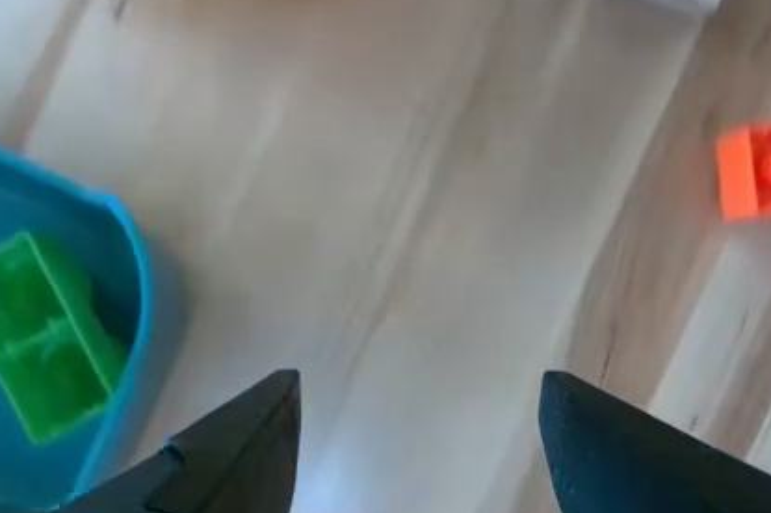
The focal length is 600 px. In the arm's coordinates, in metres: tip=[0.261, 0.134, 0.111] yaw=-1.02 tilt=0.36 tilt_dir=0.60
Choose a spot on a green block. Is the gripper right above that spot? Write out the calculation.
Green block: at (19, 289)
Going straight down, the gripper lands at: (409, 352)
Gap right in the picture ≈ -0.133 m
Gap up in the picture ≈ 0.024 m
Picture right, in the arm's axes = (cos(yaw), sin(yaw)) = (cos(-1.02), sin(-1.02)) = (0.523, -0.852)
Picture up, in the arm's axes = (-sin(yaw), cos(yaw)) = (0.852, 0.523)
Move = gap right × picture right + gap up × picture up = -0.133 × (0.523, -0.852) + 0.024 × (0.852, 0.523) = (-0.049, 0.126) m
New position = tip + move = (0.261, 0.134) + (-0.049, 0.126) = (0.212, 0.260) m
Distance to move = √((-0.049)² + 0.126²) = 0.135 m
Lined up (within 0.02 m)? 0.135 ≥ 0.02, so no
